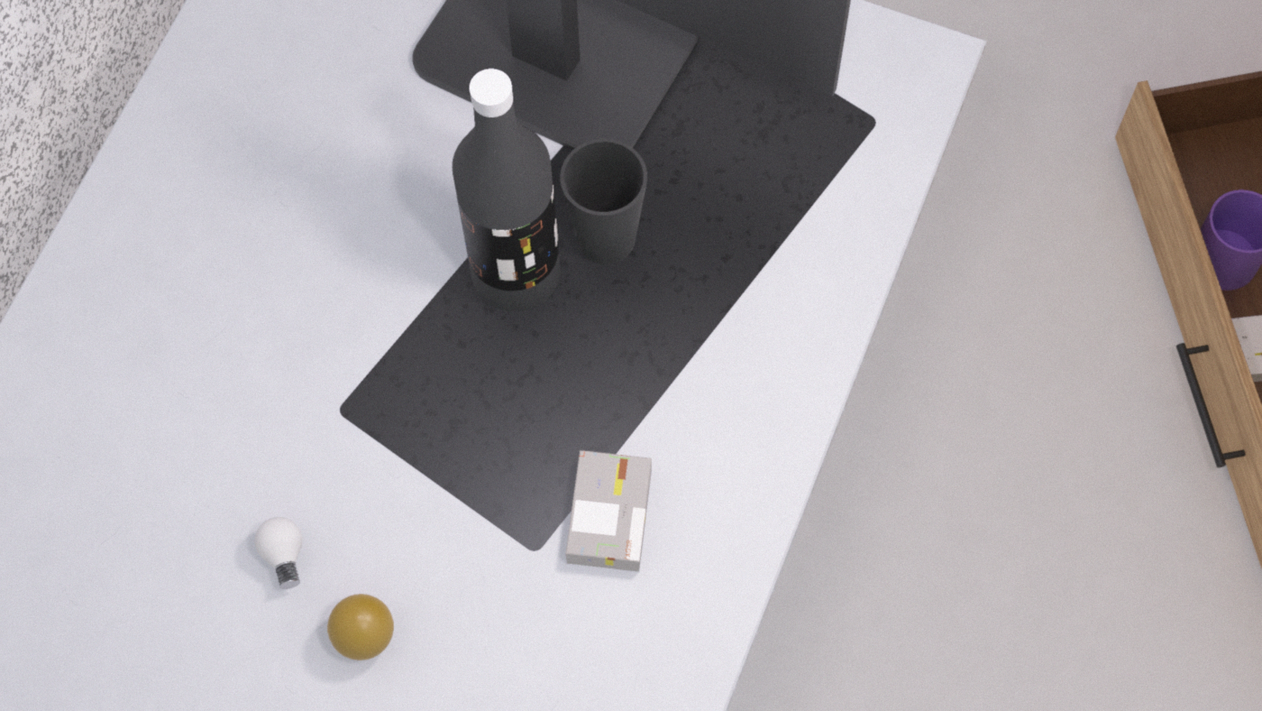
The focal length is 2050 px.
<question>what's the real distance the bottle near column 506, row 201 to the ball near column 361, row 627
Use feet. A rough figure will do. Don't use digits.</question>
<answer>One foot.</answer>
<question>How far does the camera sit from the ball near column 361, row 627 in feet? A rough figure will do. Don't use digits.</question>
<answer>Five feet.</answer>
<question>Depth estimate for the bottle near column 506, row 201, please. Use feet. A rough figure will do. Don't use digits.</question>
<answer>Five feet.</answer>
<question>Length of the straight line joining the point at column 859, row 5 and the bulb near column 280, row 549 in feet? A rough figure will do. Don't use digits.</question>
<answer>Two feet.</answer>
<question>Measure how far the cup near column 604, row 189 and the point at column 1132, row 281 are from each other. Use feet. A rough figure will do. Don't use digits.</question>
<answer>Three feet.</answer>
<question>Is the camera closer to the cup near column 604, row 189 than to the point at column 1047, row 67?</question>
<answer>Yes.</answer>
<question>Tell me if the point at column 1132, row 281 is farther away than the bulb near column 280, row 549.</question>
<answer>Yes.</answer>
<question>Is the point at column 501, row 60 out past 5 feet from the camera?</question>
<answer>Yes.</answer>
